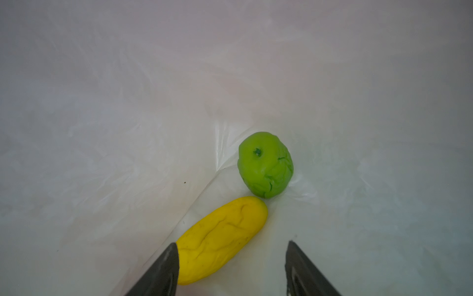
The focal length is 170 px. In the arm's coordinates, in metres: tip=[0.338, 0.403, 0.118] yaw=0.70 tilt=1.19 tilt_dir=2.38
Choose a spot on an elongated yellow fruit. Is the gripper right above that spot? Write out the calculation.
Elongated yellow fruit: at (220, 238)
Where the gripper would land: (257, 277)
Error right in the image ≈ -0.029 m
Error up in the image ≈ 0.027 m
Image right, in the arm's axes = (cos(yaw), sin(yaw)) = (cos(0.70), sin(0.70)) = (0.765, 0.644)
Image up, in the arm's axes = (-sin(yaw), cos(yaw)) = (-0.644, 0.765)
Move = error right * image right + error up * image up = -0.029 * (0.765, 0.644) + 0.027 * (-0.644, 0.765) = (-0.040, 0.002) m
Target = tip + move = (0.338, 0.403) + (-0.040, 0.002) = (0.298, 0.405) m
Distance to move = sqrt((-0.040)^2 + 0.002^2) = 0.040 m
Lined up (within 0.02 m)? 0.040 >= 0.02, so no
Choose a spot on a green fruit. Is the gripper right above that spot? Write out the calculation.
Green fruit: at (264, 165)
Where the gripper would land: (257, 277)
Error right in the image ≈ 0.026 m
Error up in the image ≈ 0.084 m
Image right, in the arm's axes = (cos(yaw), sin(yaw)) = (cos(0.70), sin(0.70)) = (0.765, 0.644)
Image up, in the arm's axes = (-sin(yaw), cos(yaw)) = (-0.644, 0.765)
Move = error right * image right + error up * image up = 0.026 * (0.765, 0.644) + 0.084 * (-0.644, 0.765) = (-0.034, 0.081) m
Target = tip + move = (0.338, 0.403) + (-0.034, 0.081) = (0.304, 0.484) m
Distance to move = sqrt((-0.034)^2 + 0.081^2) = 0.088 m
Lined up (within 0.02 m)? 0.088 >= 0.02, so no
